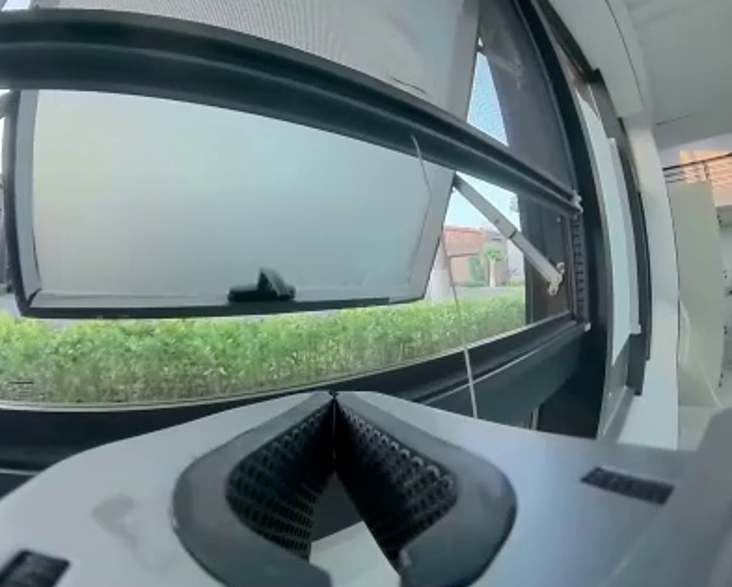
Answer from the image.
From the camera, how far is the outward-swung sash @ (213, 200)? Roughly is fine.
~15 inches.
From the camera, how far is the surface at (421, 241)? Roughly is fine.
~26 inches.
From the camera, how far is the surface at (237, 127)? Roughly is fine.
~14 inches.
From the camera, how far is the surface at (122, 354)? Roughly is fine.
~31 inches.
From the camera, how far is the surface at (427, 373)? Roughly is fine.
~8 inches.
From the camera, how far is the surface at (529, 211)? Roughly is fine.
~19 inches.
